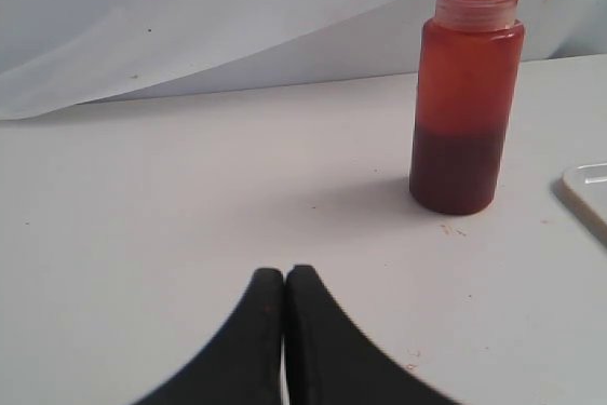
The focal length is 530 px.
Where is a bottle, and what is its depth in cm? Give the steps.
Position in the image: (464, 111)
Edges: (418, 72), (513, 90)
Span in pixels = √((513 - 418)² + (90 - 72)²) = 97 px
Physical span ≈ 7.2 cm
Depth = focal length × physical span / span in pixels = 530 × 7.2 / 97 = 39.3 cm
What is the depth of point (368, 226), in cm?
44.7
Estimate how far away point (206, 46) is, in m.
0.647
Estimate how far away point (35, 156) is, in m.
0.589
